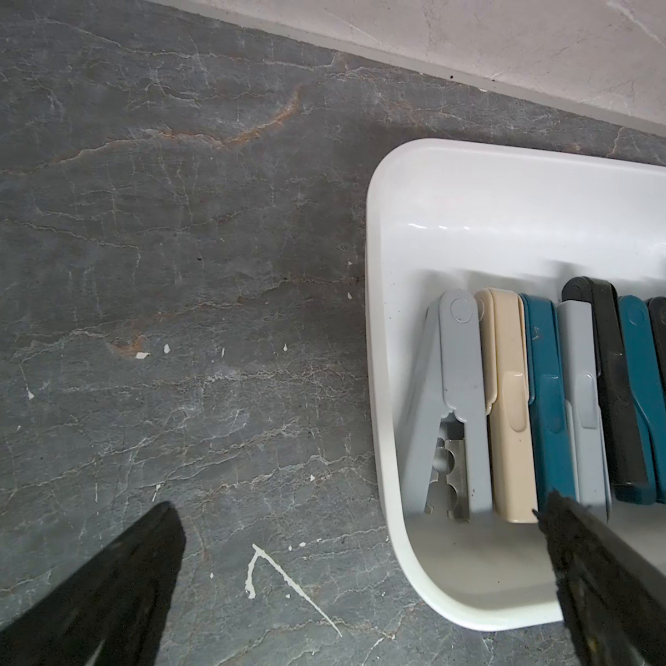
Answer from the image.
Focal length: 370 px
**In this camera frame, is the white storage box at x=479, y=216 above or below where the gripper is pointing, i.e. should it move up or down?**
up

**How far should the end effector advance along its axis to be level with the white storage box in cm? Number only.**
23.6

**how far sideways is the white storage box from the tool tip
In cm, please.**
right 9.0

